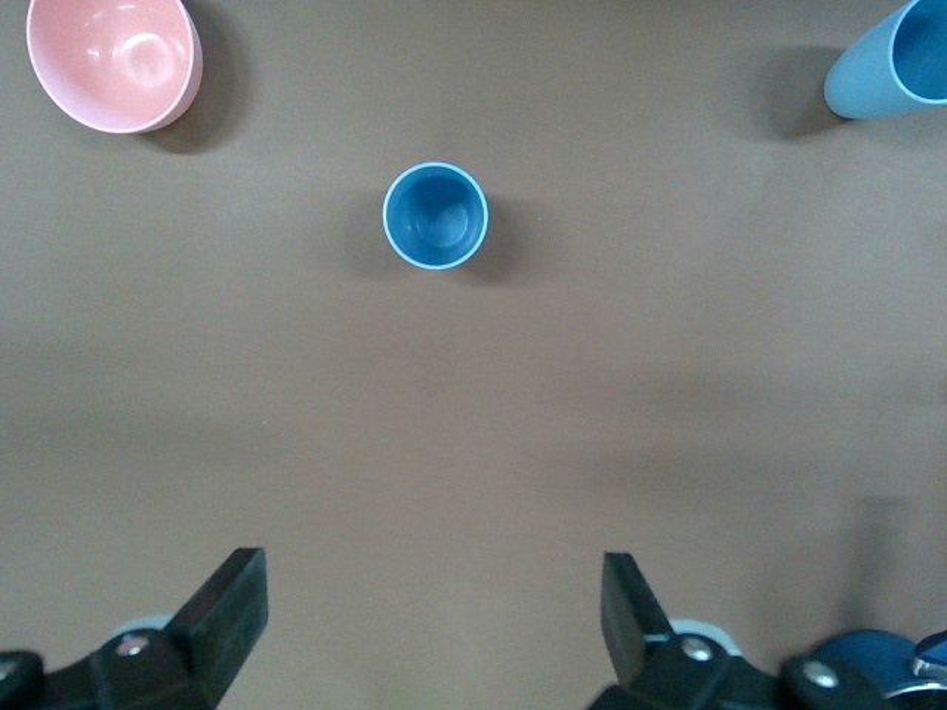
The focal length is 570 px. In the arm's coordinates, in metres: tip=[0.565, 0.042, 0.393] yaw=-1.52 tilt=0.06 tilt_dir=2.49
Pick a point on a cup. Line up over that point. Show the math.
Cup: at (435, 215)
Where the gripper would land: (478, 352)
Offset right in the image ≈ -0.037 m
Offset up in the image ≈ 0.129 m
Image right, in the arm's axes = (cos(yaw), sin(yaw)) = (cos(-1.52), sin(-1.52)) = (0.051, -0.999)
Image up, in the arm's axes = (-sin(yaw), cos(yaw)) = (0.999, 0.051)
Move = offset right × image right + offset up × image up = -0.037 × (0.051, -0.999) + 0.129 × (0.999, 0.051) = (0.127, 0.044) m
Target = tip + move = (0.565, 0.042) + (0.127, 0.044) = (0.692, 0.086) m
Length of the move = √(0.127² + 0.044²) = 0.134 m
Lined up before moving (within 0.02 m)? 0.134 ≥ 0.02, so no
